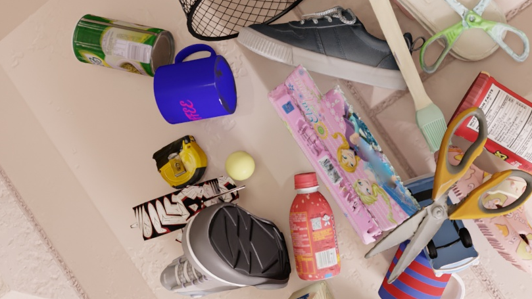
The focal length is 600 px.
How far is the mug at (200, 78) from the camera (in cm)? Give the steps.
Opposite edges: (153, 83), (235, 83)
Real size ≈ 11.0 cm
Apparent size = 235 - 153 = 82 px
Distance from the camera = focal length · real size / apparent size = 600 · 11.0 / 82 = 80.5 cm
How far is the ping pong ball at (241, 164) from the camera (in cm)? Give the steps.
Opposite edges: (240, 150), (240, 181)
Real size ≈ 4.2 cm
Apparent size = 181 - 150 = 31 px
Distance from the camera = focal length · real size / apparent size = 600 · 4.2 / 31 = 81.3 cm
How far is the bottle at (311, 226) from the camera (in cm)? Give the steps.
Opposite edges: (303, 172), (320, 280)
Real size ≈ 14.4 cm
Apparent size = √((320 - 303)² + (280 - 172)²) = 109 px
Distance from the camera = focal length · real size / apparent size = 600 · 14.4 / 109 = 79.3 cm
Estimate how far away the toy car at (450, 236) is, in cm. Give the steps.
Opposite edges: (418, 177), (457, 272)
Real size ≈ 12.7 cm
Apparent size = √((457 - 418)² + (272 - 177)²) = 103 px
Distance from the camera = focal length · real size / apparent size = 600 · 12.7 / 103 = 74.0 cm
